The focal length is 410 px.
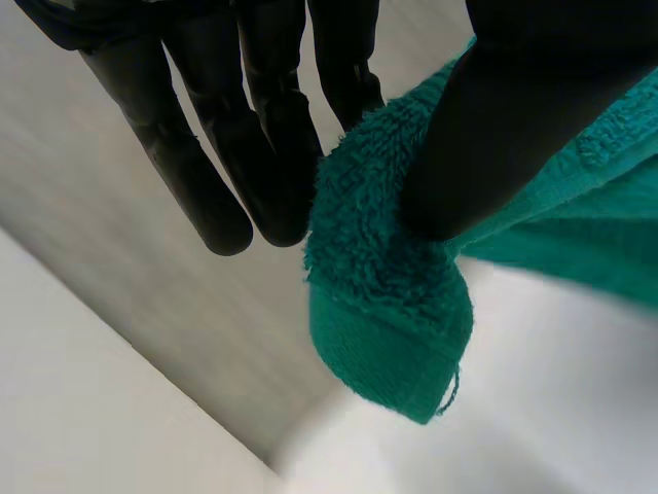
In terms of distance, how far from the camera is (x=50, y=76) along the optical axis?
0.45 m

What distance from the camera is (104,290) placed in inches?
19.61

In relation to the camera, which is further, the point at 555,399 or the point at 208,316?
the point at 208,316

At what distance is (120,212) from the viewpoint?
0.48 metres

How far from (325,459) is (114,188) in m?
0.41

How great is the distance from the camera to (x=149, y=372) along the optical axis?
514 millimetres

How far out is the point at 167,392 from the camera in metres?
0.52

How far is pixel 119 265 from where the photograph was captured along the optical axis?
49.6 centimetres

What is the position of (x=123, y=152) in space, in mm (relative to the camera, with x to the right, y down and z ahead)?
(-243, -115, 473)

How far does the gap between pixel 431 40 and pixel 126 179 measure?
43.3 cm

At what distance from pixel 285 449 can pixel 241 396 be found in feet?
0.32

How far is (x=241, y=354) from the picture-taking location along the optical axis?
543 millimetres

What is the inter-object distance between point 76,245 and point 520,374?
506 millimetres

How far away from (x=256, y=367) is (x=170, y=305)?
0.14 m

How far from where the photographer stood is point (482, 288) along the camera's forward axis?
19.54 inches

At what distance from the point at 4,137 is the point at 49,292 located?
0.597 feet

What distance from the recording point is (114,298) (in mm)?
502

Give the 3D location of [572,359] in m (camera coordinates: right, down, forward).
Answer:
(0.201, 0.091, 0.332)

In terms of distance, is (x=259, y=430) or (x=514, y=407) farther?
(x=259, y=430)

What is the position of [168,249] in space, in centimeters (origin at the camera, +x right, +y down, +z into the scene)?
(-20.2, -0.1, 50.3)

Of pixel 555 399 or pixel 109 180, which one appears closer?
pixel 555 399
